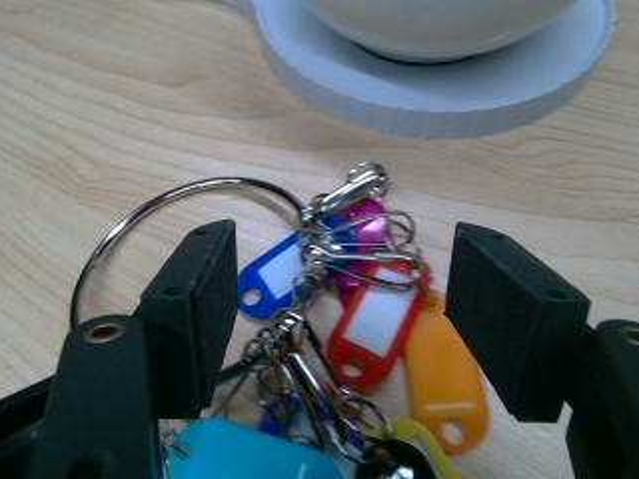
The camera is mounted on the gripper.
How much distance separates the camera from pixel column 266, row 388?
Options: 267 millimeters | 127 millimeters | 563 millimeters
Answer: 127 millimeters
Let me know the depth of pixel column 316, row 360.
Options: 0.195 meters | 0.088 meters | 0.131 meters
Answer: 0.131 meters
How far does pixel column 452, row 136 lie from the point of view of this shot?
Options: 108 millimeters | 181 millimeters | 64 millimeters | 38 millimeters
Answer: 181 millimeters
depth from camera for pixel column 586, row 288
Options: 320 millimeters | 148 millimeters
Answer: 148 millimeters
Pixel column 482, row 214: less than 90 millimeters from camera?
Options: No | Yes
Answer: No
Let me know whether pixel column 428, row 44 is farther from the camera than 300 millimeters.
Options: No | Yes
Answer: No
